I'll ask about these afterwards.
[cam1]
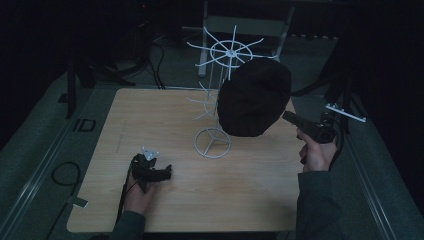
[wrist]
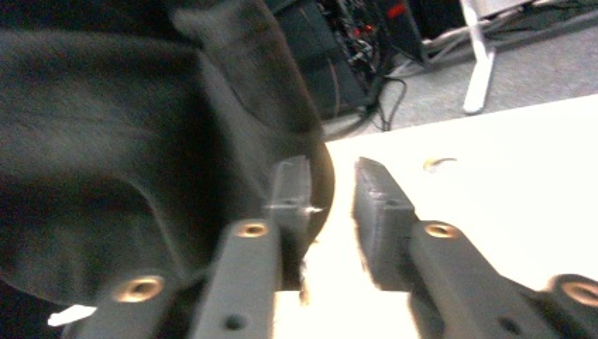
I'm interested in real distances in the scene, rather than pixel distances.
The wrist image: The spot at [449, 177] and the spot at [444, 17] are 189.0 cm apart.
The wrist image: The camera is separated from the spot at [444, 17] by 187.6 cm.
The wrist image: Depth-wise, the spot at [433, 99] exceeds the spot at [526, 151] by 124.8 cm.
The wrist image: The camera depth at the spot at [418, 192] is 40.9 cm.
